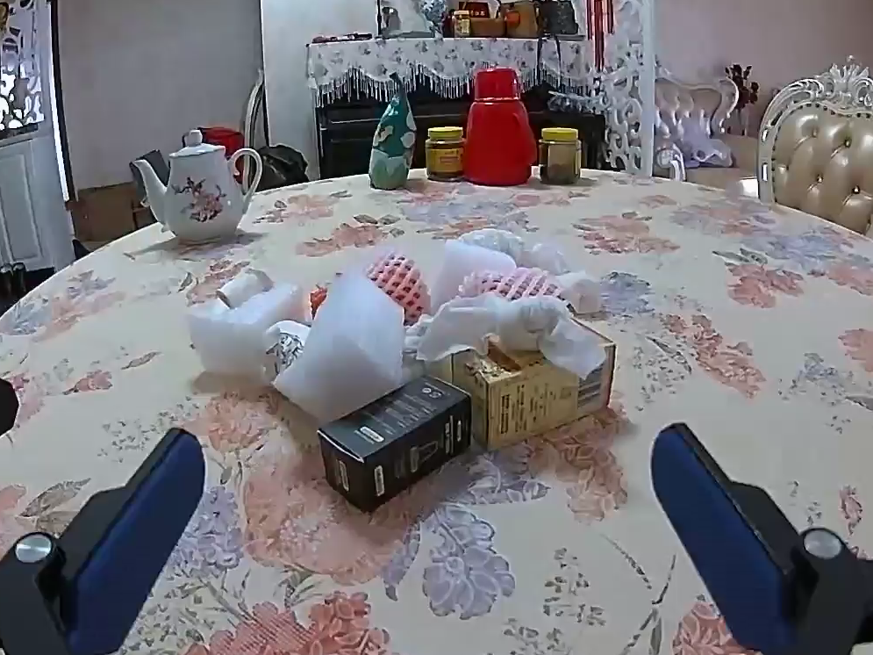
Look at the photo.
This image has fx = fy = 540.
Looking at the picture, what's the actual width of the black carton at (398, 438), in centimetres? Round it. 5 cm.
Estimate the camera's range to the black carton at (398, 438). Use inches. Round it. 11 in.
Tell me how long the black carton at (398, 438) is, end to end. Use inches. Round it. 4 in.
